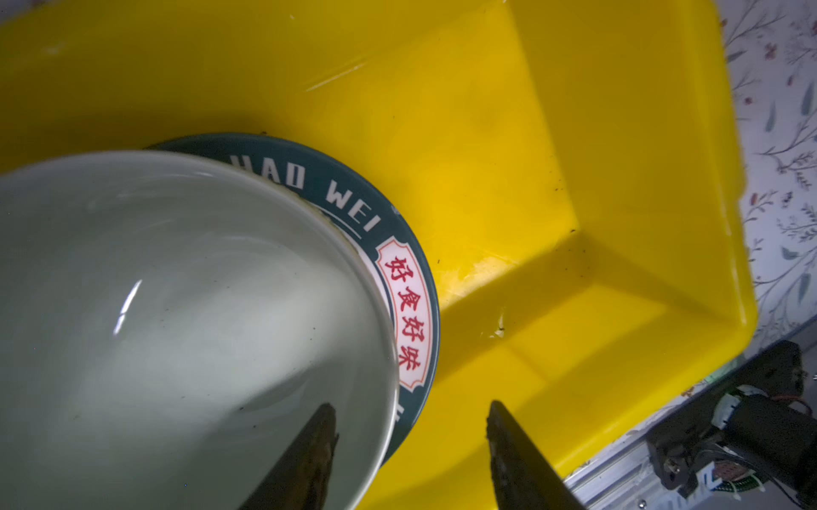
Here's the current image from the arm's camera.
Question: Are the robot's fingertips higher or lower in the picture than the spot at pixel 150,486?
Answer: Higher.

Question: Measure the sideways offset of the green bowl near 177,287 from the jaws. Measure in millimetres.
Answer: 114 millimetres left.

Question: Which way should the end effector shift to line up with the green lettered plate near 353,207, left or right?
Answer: Left.

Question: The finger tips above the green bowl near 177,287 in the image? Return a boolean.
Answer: False.

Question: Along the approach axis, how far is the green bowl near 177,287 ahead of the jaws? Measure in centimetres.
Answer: 6.1 centimetres.

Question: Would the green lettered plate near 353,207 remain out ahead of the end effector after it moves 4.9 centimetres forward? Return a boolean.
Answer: True

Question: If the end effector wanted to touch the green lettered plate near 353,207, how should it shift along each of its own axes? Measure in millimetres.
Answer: 28 millimetres left; 39 millimetres up; 89 millimetres forward.

